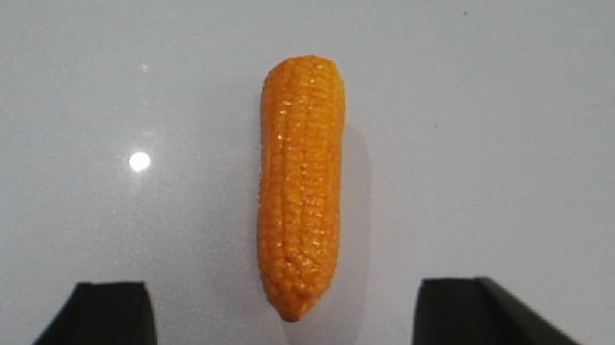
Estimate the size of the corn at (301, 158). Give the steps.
Real span ≈ 13.1 cm
Opposite edges: (297, 320), (304, 57)
Apparent span = √((304 − 297)² + (320 − 57)²) = 263 px
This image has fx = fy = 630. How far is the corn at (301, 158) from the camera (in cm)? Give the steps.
Distance = focal length × real span / apparent span = 630 × 13.1 / 263 = 31.4 cm
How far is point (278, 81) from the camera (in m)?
0.32
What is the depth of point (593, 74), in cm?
35.8
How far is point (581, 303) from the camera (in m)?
0.30
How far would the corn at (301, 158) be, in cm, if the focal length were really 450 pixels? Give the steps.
Distance = focal length × real span / apparent span = 450 × 13.1 / 263 = 22.4 cm
